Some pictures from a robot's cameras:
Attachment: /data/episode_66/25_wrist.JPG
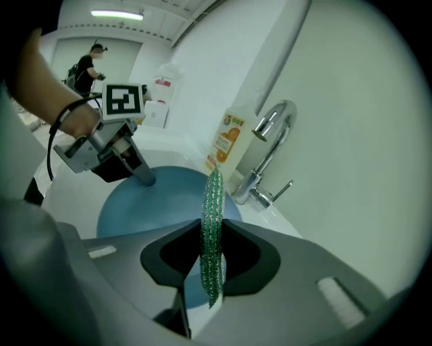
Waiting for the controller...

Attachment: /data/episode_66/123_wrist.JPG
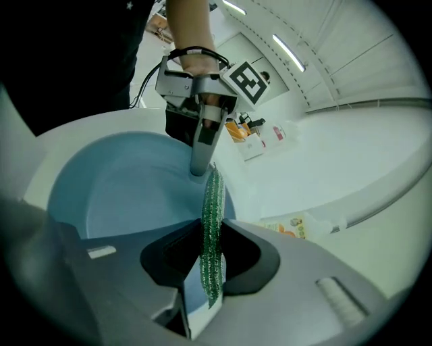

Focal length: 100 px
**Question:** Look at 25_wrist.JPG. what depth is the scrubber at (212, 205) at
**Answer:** About 9.9 cm.

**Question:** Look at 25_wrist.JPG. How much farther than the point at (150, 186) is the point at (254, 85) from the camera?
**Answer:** Something like 16.9 cm.

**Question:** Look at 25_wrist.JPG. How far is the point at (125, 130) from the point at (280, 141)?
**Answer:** approx 28.1 cm

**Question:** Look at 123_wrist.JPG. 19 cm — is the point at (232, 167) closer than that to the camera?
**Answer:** no

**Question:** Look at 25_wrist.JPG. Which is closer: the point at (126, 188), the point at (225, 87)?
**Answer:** Going with the point at (126, 188).

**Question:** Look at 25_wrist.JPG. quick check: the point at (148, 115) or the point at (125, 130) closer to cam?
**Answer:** the point at (125, 130)

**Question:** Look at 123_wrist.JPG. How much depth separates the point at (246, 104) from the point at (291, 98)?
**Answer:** Close to 248.2 cm.

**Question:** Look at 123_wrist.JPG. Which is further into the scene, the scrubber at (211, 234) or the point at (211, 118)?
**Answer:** Farther: the point at (211, 118)

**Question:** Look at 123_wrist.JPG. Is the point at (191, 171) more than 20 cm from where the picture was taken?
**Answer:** no

